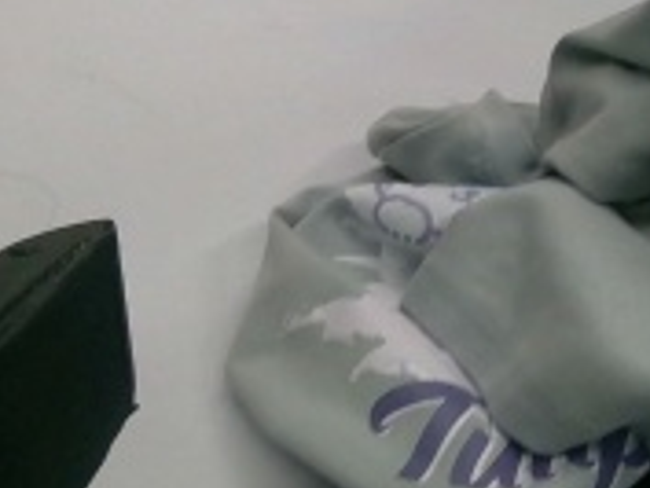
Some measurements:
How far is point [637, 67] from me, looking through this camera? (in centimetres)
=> 24.2 centimetres
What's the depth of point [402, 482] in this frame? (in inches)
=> 7.9 inches
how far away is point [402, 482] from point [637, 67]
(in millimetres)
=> 146 millimetres
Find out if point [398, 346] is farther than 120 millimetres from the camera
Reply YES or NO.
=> YES
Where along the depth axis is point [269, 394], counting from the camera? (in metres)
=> 0.236 metres
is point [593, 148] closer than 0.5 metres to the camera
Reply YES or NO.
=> YES
